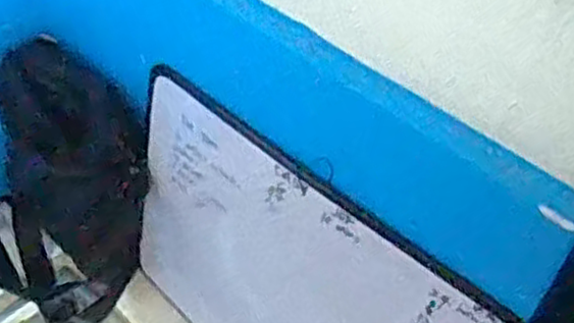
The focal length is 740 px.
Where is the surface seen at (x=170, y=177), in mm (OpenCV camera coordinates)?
(-116, 16, 733)

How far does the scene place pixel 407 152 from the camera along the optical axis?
51.1cm

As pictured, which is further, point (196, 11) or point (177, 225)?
point (177, 225)

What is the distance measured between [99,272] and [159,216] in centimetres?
12.8

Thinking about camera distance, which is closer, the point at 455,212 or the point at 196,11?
the point at 455,212

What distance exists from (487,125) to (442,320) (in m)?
0.18

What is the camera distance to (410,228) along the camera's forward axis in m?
0.55

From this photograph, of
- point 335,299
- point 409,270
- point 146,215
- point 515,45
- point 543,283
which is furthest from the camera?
point 146,215

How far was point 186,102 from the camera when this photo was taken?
2.173 ft

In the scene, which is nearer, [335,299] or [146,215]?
[335,299]

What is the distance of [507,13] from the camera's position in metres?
0.40

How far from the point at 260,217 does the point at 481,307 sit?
0.21m

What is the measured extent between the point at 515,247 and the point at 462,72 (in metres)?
0.12

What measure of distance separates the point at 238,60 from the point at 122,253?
0.36 m

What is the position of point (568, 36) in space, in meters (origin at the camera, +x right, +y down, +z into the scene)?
(0.143, -0.064, 0.386)

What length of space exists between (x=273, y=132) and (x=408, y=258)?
14.5 cm

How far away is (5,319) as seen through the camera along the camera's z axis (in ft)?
2.66

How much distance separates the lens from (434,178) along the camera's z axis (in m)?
0.51

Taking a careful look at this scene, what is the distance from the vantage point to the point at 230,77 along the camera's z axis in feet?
2.00

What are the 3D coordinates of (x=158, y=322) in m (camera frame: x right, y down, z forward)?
(-0.144, 0.181, 0.823)

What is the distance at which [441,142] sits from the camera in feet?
1.59

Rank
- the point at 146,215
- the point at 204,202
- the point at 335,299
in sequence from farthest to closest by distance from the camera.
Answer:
the point at 146,215
the point at 204,202
the point at 335,299

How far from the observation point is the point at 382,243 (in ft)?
1.87
